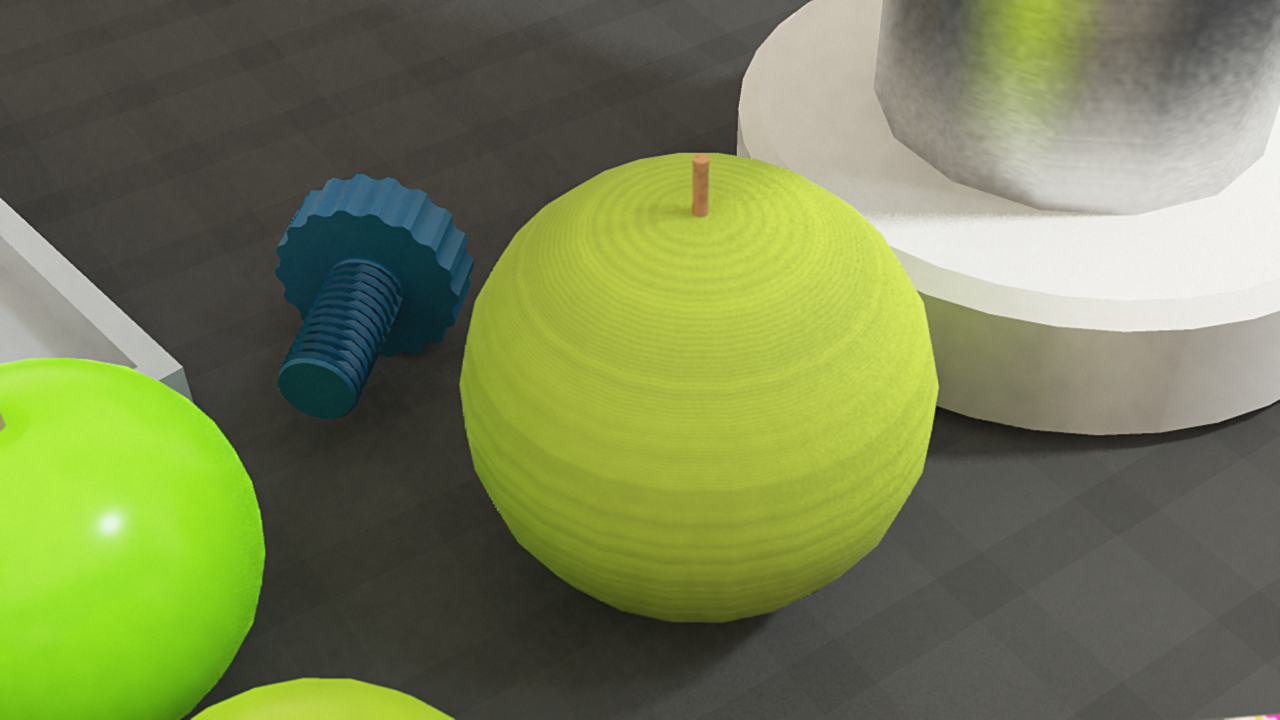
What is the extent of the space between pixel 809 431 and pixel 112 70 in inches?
10.21

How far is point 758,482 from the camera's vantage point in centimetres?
22.6

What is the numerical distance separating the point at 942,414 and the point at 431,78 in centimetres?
17.0

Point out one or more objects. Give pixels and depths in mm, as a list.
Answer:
- bolt (365, 286): 301 mm

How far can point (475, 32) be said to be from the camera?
0.42m

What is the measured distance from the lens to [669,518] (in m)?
0.23

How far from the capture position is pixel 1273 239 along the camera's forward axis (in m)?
0.29

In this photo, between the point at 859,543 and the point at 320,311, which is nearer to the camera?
the point at 859,543

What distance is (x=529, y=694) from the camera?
26.2 centimetres

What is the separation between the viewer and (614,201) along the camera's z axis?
243mm

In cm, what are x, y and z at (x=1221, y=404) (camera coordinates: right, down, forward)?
(11.2, 0.9, 29.7)

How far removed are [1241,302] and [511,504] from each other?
140mm

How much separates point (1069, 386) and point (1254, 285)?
0.04 m

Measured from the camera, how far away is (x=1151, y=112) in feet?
0.93

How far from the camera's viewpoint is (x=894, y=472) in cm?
24.0

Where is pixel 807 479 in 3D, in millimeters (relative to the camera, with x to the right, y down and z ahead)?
(25, 18, 228)

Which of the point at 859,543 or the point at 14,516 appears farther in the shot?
the point at 859,543

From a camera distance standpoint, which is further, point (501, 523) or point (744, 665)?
point (501, 523)
